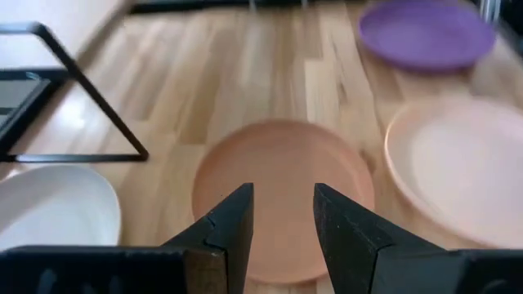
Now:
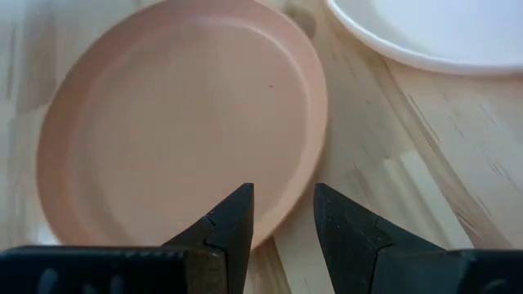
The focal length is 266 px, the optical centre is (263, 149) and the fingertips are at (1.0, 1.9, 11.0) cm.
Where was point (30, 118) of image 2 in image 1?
[185, 150]
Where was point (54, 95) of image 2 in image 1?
[210, 149]
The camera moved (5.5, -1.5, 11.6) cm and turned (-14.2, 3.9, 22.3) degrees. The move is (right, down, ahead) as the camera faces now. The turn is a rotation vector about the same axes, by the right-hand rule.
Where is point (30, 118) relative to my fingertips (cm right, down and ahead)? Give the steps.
Same point in image 1: (185, 150)
Lens distortion: small
Without the rotation = (185, 150) rotated by (14.2, -3.9, -22.3) degrees = (157, 119)
Parallax in x = 157 - 30 = 127 px
Pixels from centre = 157 - 263 = -106 px
Depth = (focal length × move right - pixels from centre × move ahead) / parallax = (266 × 5.5 - (-106) × 11.6) / 127 = (1463 - (-1229.6)) / 127 = 2692.6 / 127 = 21.2 cm
Right of the camera ≈ -18.8 cm
Down from the camera ≈ -2.5 cm
From the fingertips = (right, down, depth) - fingertips = (-18.8, -2.5, 21.2) - (1.0, 1.9, 11.0) = (-19.8, -4.4, 10.2) cm
Between the fingers? no
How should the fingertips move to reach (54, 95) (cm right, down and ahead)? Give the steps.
Same point in image 1: (210, 149)
Lens distortion: small
Without the rotation = (210, 149) rotated by (14.2, -3.9, -22.3) degrees = (181, 108)
Parallax in x = 181 - 54 = 127 px
Pixels from centre = 181 - 263 = -82 px
Depth = (focal length × move right - pixels from centre × move ahead) / parallax = (266 × 5.5 - (-82) × 11.6) / 127 = (1463 - (-951.2)) / 127 = 2414.2 / 127 = 19.0 cm
Right of the camera ≈ -15.2 cm
Down from the camera ≈ -3.9 cm
From the fingertips = (right, down, depth) - fingertips = (-15.2, -3.9, 19.0) - (1.0, 1.9, 11.0) = (-16.2, -5.8, 8.0) cm
Between the fingers? no
